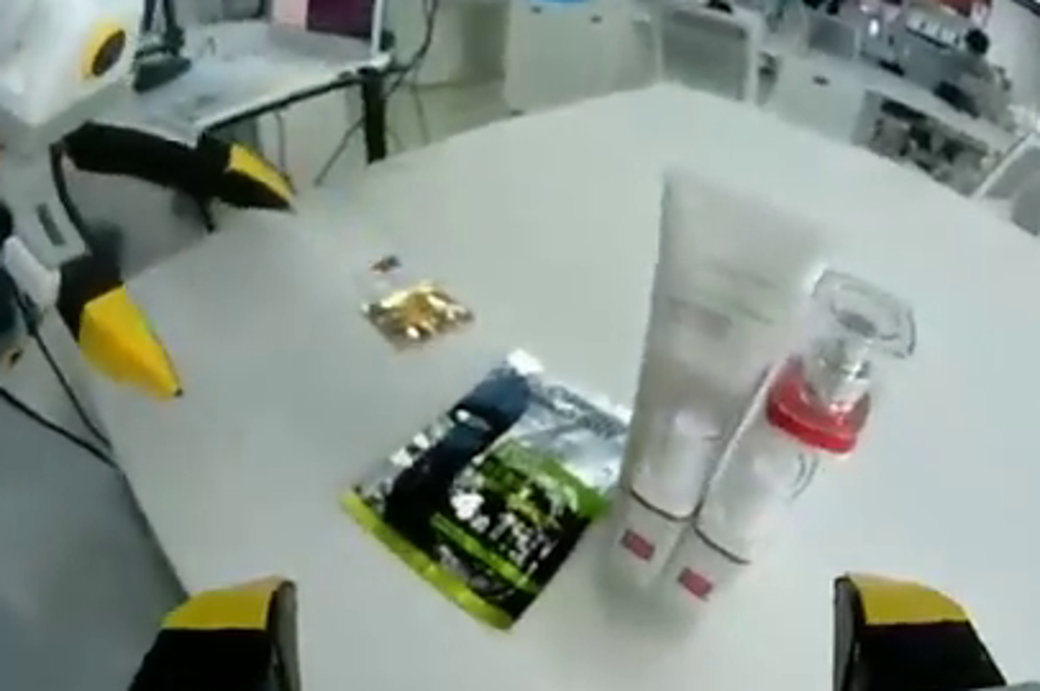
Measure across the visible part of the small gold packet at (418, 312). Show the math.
Real span ≈ 6.2 cm
Endpoints: (377, 329), (451, 299)
Span in the image = √((451 - 377)² + (329 - 299)²) = 80 px
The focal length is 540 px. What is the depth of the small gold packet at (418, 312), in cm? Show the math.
Distance = focal length × real span / span in the image = 540 × 6.2 / 80 = 41.9 cm
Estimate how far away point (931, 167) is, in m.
2.905
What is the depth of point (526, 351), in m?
0.380
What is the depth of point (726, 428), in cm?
18.2
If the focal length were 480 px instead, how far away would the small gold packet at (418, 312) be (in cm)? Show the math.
Distance = focal length × real span / span in the image = 480 × 6.2 / 80 = 37.2 cm
